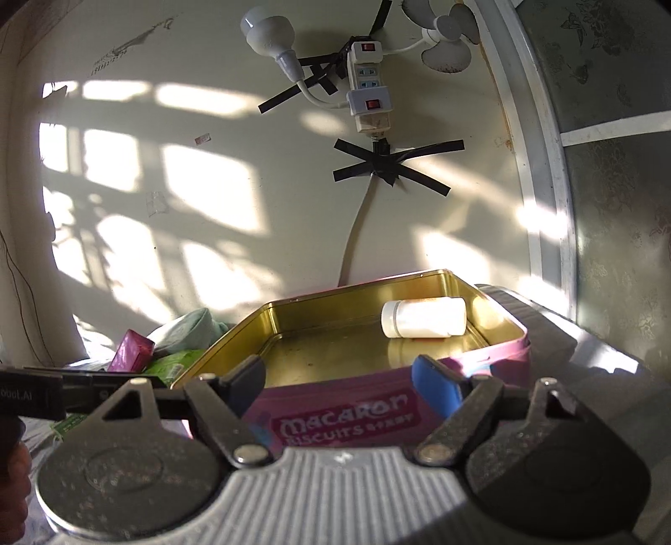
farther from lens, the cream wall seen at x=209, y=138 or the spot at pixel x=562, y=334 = The cream wall seen at x=209, y=138
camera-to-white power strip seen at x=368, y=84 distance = 425 millimetres
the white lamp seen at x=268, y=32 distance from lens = 357 millimetres
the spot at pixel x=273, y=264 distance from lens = 546 millimetres
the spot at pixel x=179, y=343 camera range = 408 millimetres
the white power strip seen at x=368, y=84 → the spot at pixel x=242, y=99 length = 229 millimetres
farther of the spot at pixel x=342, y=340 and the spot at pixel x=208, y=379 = The spot at pixel x=342, y=340
